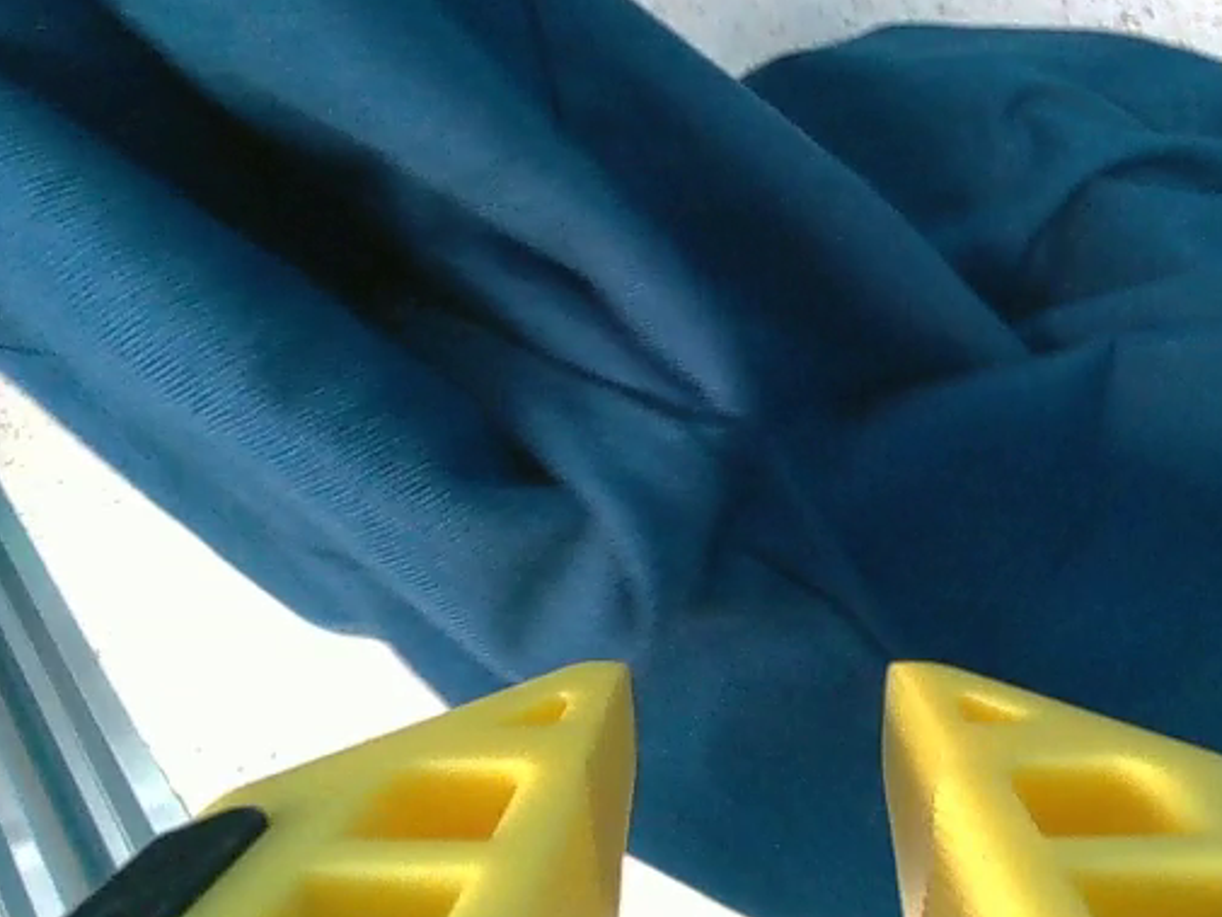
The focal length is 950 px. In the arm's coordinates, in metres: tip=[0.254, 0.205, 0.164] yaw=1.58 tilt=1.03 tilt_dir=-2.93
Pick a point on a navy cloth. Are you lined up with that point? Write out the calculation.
Navy cloth: pixel (1070, 366)
Spot straight below the gripper: (968, 826)
Offset right in the picture ≈ 0.040 m
Offset up in the picture ≈ 0.082 m
Picture right, in the arm's axes = (cos(yaw), sin(yaw)) = (cos(1.58), sin(1.58)) = (-0.009, 1.000)
Picture up, in the arm's axes = (-sin(yaw), cos(yaw)) = (-1.000, -0.009)
Move = offset right × picture right + offset up × picture up = 0.040 × (-0.009, 1.000) + 0.082 × (-1.000, -0.009) = (-0.082, 0.039) m
Target = tip + move = (0.254, 0.205) + (-0.082, 0.039) = (0.172, 0.244) m
Distance to move = √((-0.082)² + 0.039²) = 0.091 m
Lined up (within 0.02 m)? 0.091 ≥ 0.02, so no
